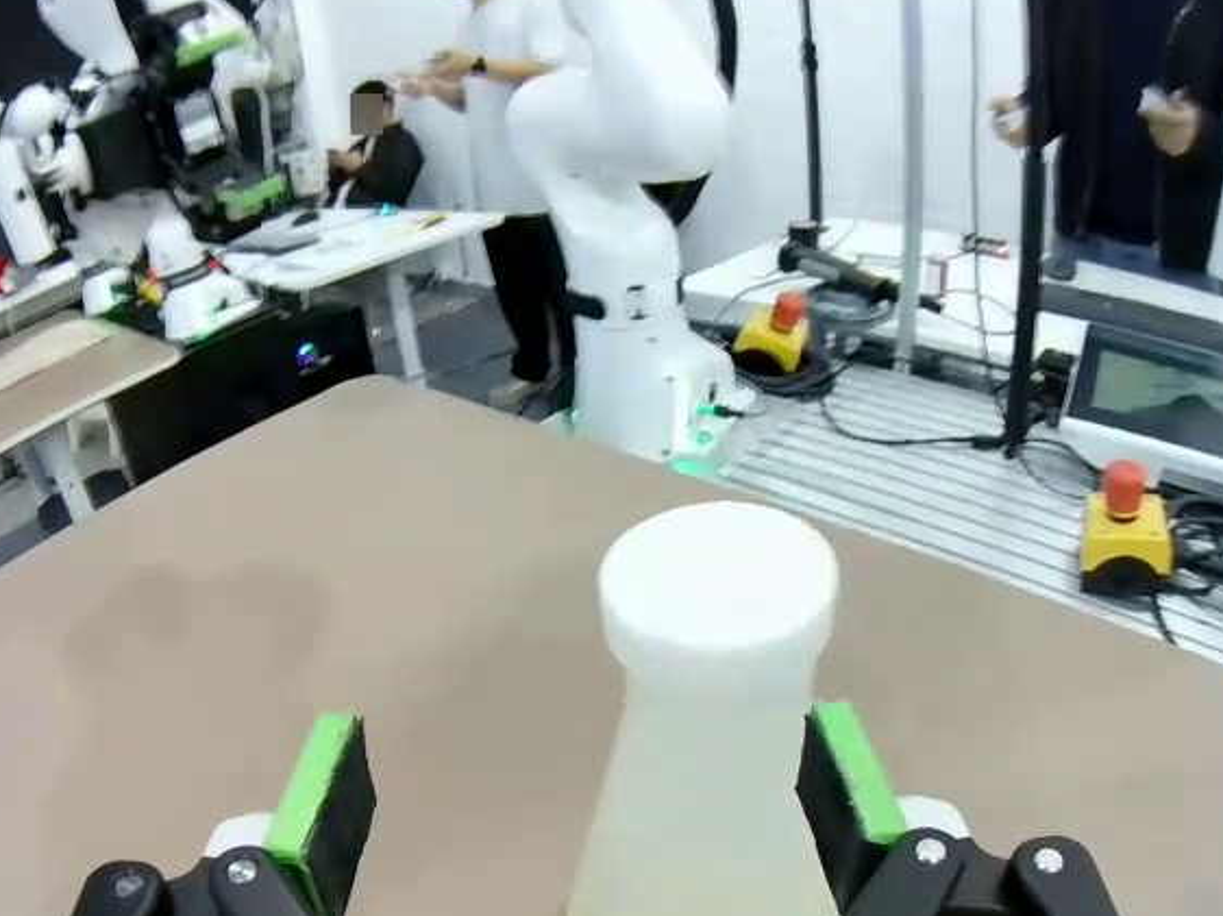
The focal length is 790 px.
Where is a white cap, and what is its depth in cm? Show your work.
Pixel: (719, 590)
Edge pixels: (598, 586), (835, 605)
Size in the image = √((835 - 598)² + (605 - 586)²) = 238 px
True size ≈ 5.0 cm
Distance from the camera = focal length × true size / size in the image = 790 × 5.0 / 238 = 16.6 cm
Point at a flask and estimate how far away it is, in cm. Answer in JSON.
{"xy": [701, 890], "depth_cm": 17.6}
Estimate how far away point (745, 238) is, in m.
2.791
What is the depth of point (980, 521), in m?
0.673
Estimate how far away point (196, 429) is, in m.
1.636
